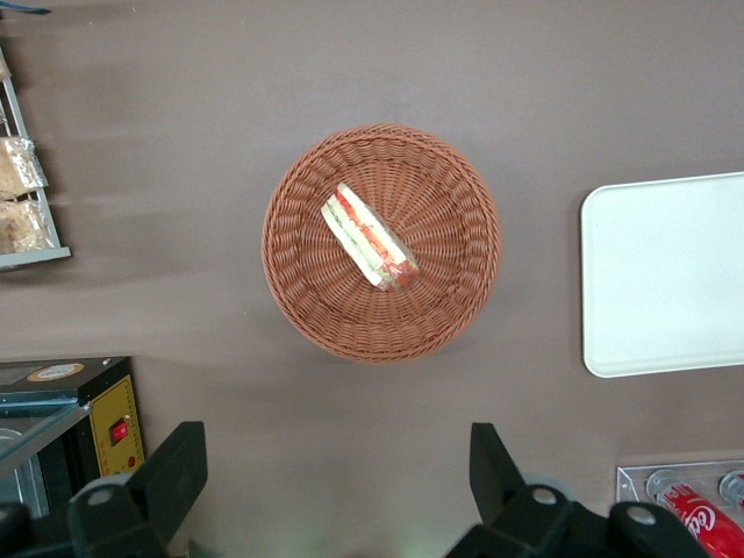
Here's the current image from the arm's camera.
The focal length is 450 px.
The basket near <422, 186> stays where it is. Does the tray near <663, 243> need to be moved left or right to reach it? left
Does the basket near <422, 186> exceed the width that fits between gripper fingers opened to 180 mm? yes
